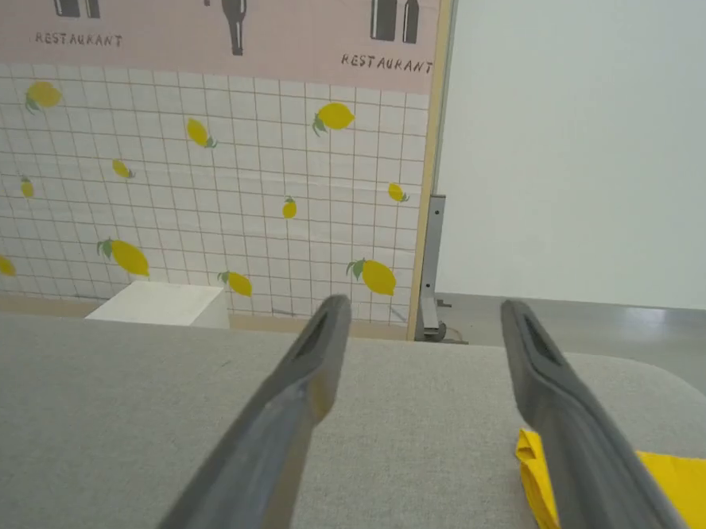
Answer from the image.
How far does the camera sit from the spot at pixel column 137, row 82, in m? Approx. 0.843 metres
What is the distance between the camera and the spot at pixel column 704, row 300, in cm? Approx. 103.7 centimetres
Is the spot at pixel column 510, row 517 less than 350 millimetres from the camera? Yes
